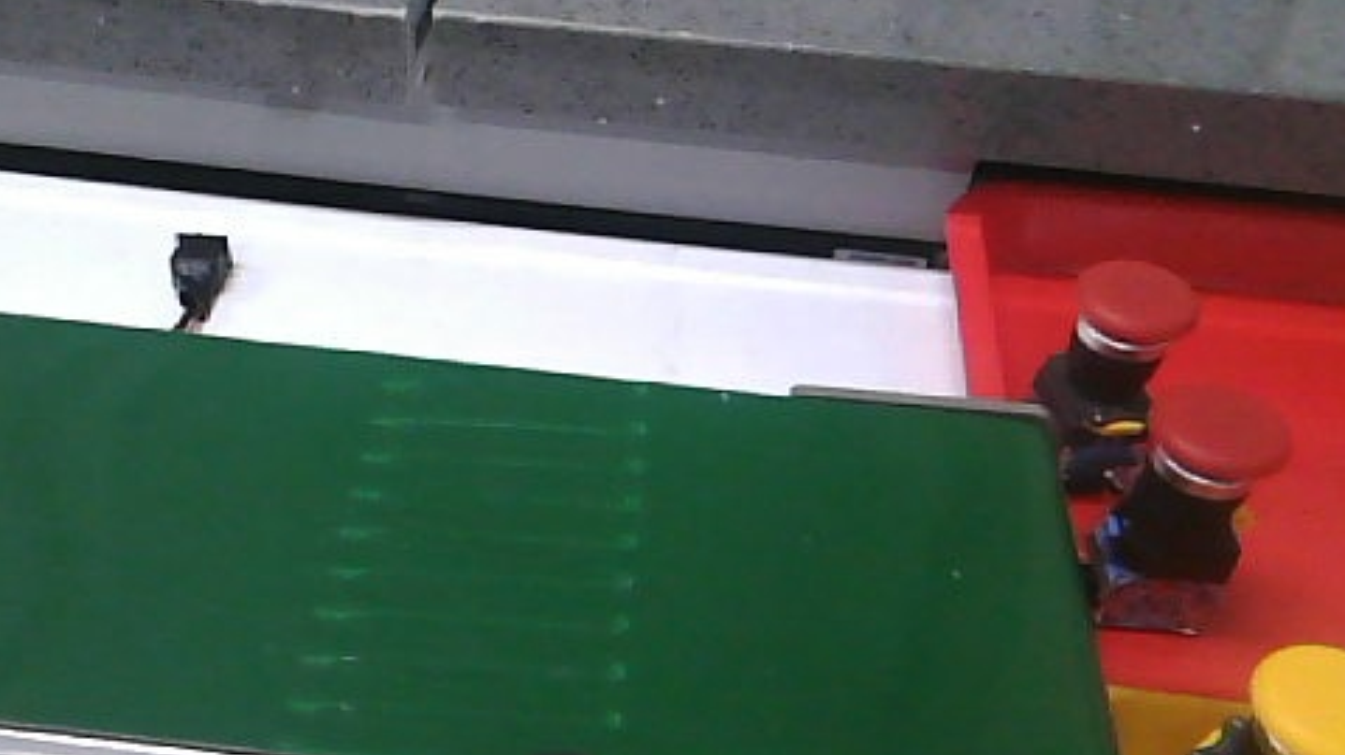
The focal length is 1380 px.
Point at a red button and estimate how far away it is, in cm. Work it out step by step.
Position in the image: (1138, 304)
Edge pixels: (1079, 304), (1197, 304)
Size in the image = 1197 - 1079 = 118 px
Real size ≈ 3.6 cm
Distance from the camera = focal length · real size / size in the image = 1380 · 3.6 / 118 = 42.1 cm
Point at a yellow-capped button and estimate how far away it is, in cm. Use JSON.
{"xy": [1337, 719], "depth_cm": 32.5}
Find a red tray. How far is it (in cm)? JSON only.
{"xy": [1307, 290], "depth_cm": 55.0}
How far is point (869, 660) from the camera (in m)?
0.343
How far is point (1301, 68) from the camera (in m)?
0.503
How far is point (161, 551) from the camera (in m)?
0.366
